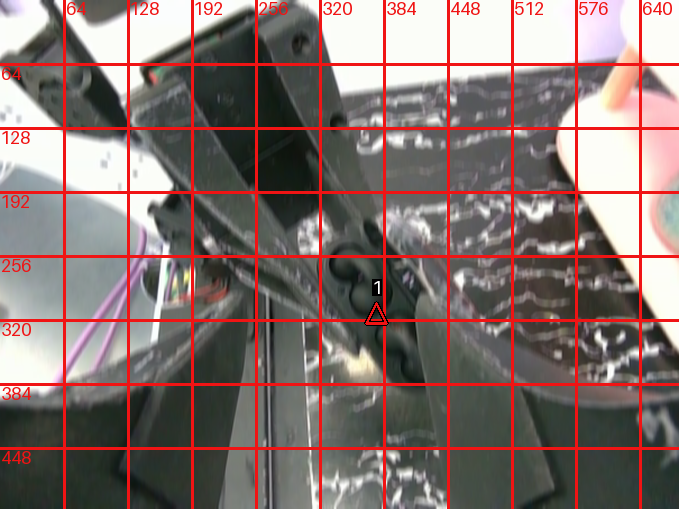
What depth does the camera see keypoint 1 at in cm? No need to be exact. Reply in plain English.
About 16 cm.
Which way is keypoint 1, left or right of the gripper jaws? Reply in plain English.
Right, I think.
